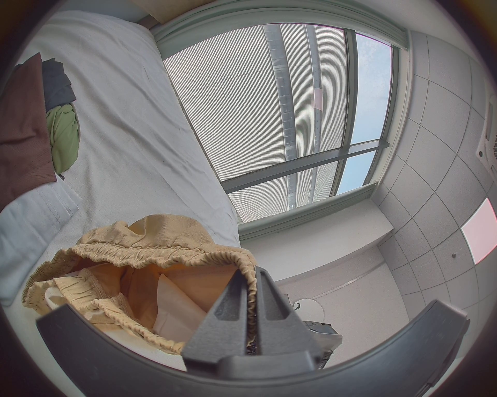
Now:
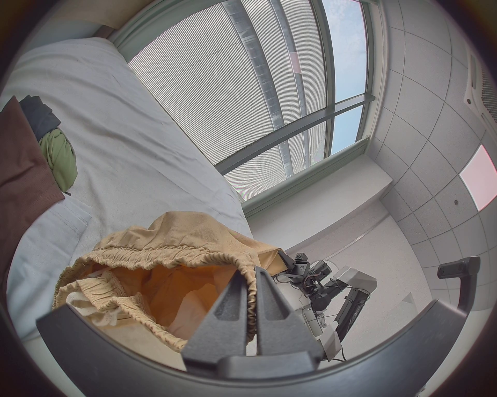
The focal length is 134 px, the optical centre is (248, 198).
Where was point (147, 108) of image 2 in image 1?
[169, 110]
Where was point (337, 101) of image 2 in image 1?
[352, 143]
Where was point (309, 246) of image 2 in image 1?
[297, 283]
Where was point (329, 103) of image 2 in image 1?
[344, 144]
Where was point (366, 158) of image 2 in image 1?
[371, 203]
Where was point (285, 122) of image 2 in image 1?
[297, 155]
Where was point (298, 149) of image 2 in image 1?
[305, 183]
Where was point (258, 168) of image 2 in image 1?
[262, 194]
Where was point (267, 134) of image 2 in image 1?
[279, 163]
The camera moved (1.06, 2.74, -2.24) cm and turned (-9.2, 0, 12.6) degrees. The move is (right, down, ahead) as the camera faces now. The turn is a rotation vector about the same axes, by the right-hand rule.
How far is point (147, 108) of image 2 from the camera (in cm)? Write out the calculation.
Same point in image 1: (169, 110)
Lens distortion: too large to triangulate
Estimated depth ≈ 54.4 cm
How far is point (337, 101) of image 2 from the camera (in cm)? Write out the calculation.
Same point in image 1: (352, 143)
Lens distortion: too large to triangulate
Estimated depth ≈ 135.9 cm
